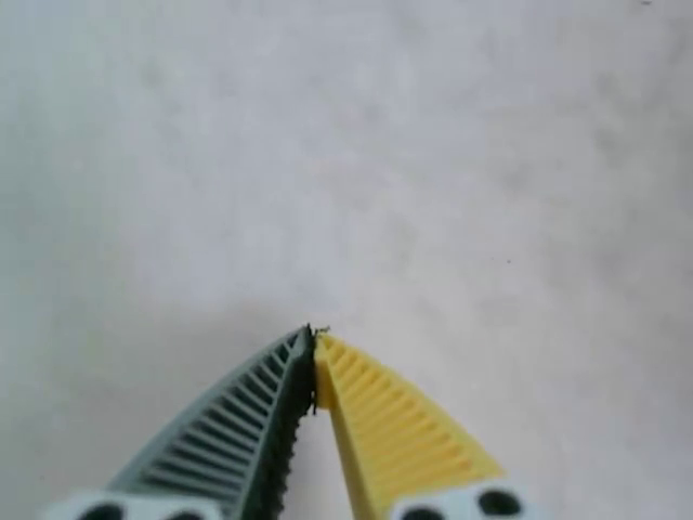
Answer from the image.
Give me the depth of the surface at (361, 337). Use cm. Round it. 14
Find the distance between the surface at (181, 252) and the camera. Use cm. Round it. 15
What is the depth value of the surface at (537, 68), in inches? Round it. 6
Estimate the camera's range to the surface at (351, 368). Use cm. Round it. 11
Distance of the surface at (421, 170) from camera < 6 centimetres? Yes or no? No.
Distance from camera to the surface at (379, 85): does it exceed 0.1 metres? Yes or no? Yes.
